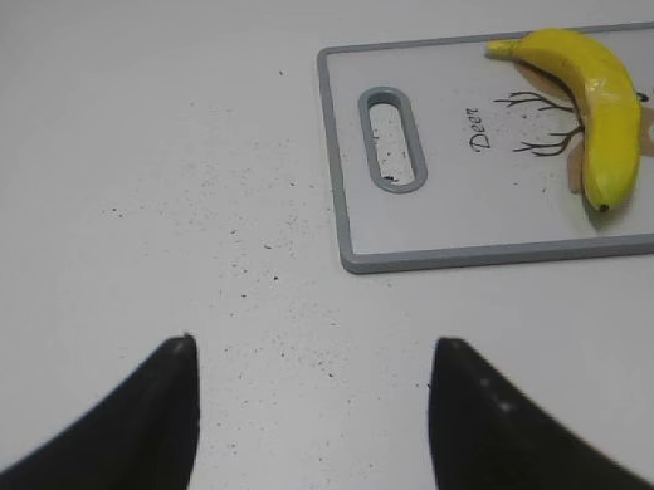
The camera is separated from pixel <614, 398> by 14 in.
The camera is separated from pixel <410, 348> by 14 in.
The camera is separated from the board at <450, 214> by 16 in.
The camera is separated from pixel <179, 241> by 16 in.
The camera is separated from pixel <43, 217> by 17 in.
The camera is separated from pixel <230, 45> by 21 in.
